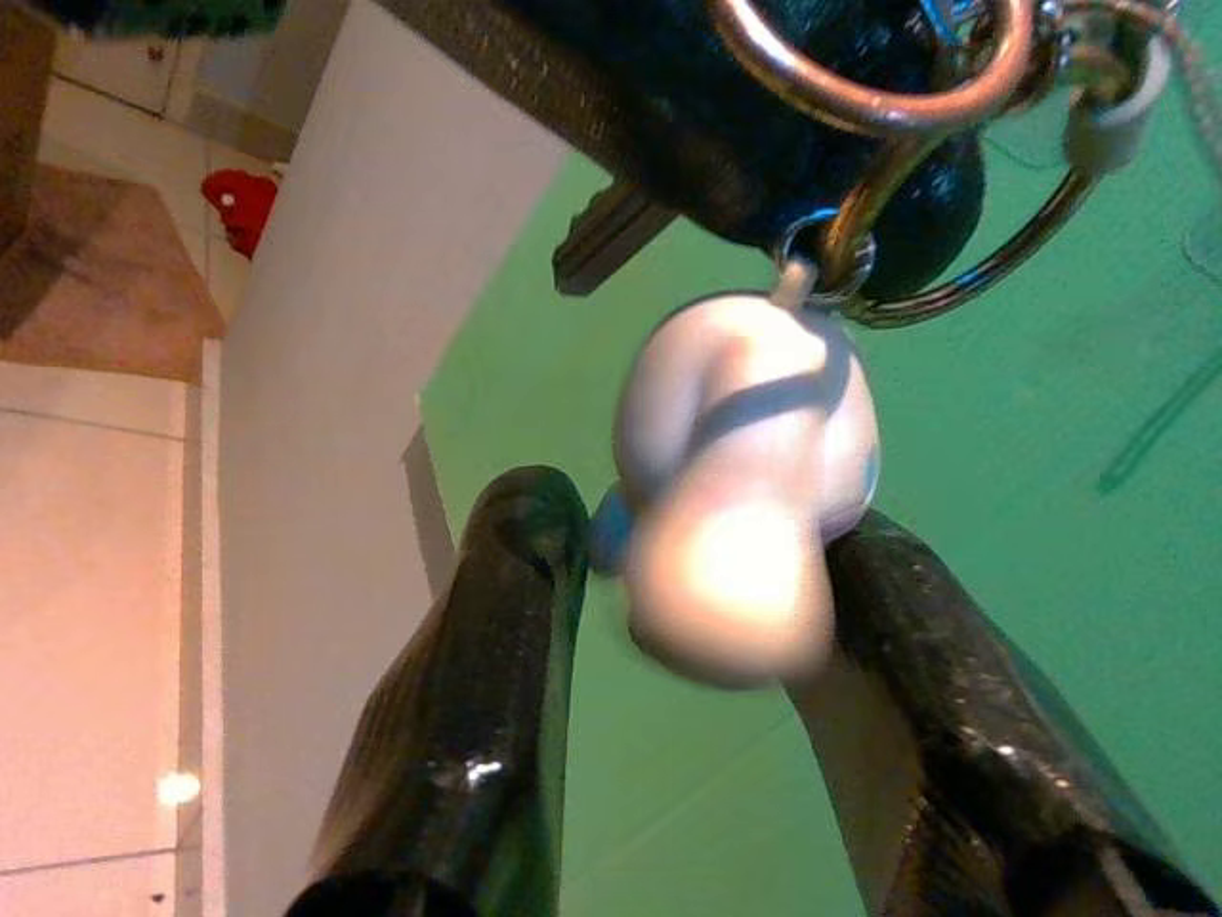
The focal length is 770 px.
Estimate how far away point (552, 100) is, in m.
0.065
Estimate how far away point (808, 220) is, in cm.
6.7
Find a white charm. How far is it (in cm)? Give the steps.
Position in the image: (736, 509)
Endpoints: (737, 689), (753, 294)
Apparent span = √((753 - 737)² + (689 - 294)²) = 395 px
True span ≈ 3.6 cm
Distance from the camera = focal length × true span / apparent span = 770 × 3.6 / 395 = 7.0 cm
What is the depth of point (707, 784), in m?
0.255
